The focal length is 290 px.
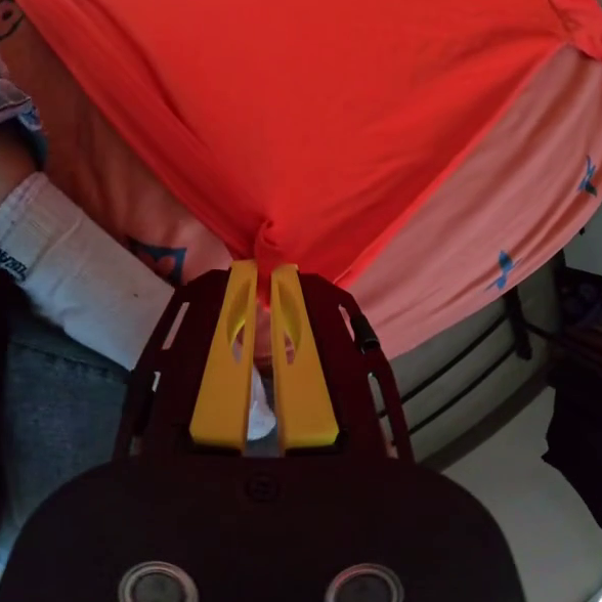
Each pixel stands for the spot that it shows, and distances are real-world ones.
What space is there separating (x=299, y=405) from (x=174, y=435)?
3.1 centimetres

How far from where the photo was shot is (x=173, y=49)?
85 millimetres

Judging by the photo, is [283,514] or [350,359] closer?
[283,514]

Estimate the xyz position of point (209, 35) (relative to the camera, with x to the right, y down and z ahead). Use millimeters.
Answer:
(-36, -114, 85)

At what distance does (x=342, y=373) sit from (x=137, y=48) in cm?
15.1

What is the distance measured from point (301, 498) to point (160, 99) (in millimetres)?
149

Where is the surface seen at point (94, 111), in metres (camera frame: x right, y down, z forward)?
(-0.098, -0.090, 0.095)

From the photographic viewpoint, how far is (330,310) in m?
0.10

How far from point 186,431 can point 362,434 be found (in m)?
0.04

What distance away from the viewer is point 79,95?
89mm

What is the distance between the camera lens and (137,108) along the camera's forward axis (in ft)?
0.31

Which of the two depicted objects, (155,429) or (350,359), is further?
(350,359)

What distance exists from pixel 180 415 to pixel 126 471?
2.0 cm

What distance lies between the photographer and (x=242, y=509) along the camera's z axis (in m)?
0.04

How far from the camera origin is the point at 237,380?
2.88 inches

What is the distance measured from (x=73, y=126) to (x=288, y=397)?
0.16 meters

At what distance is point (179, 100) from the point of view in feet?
0.33

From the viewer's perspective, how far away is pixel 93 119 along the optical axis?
98 mm

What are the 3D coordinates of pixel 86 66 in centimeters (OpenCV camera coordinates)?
(-9.3, -10.4, 7.6)

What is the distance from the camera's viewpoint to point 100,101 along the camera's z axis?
8.8 cm
